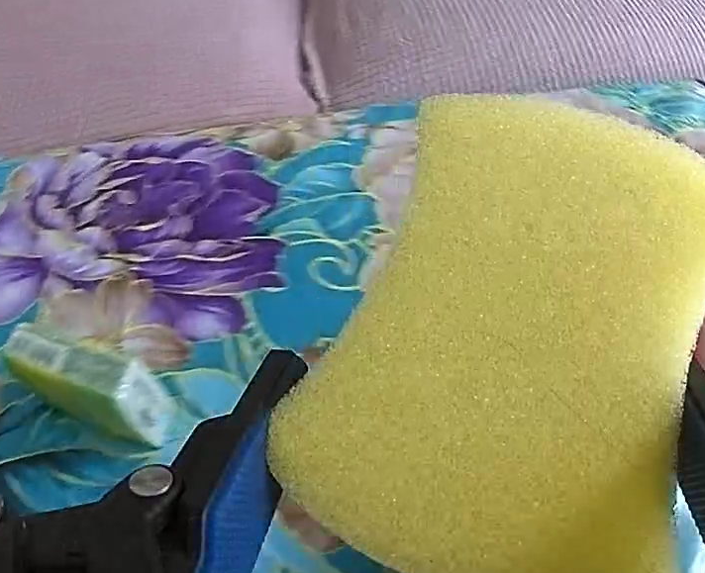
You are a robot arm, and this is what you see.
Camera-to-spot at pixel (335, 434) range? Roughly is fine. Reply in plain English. About 0.10 meters from the camera.
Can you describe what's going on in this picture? A gripper with black and blue jaws is around a yellow sponge with curved-in sides. Below it is a brightly patterned floral fabric with a small green packet lying on it, and ribbed pinkish-mauve upholstery or cushions are at the back.
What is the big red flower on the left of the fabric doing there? The big flower on the left is purple, not red, and it is part of the fabric's printed pattern.
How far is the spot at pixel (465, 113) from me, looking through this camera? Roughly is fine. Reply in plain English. Maybe 0.12 meters.
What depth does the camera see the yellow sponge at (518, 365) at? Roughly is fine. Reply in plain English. Around 0.10 meters.
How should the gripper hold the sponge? Gently, by its narrower middle.
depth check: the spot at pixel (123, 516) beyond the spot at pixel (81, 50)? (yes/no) no
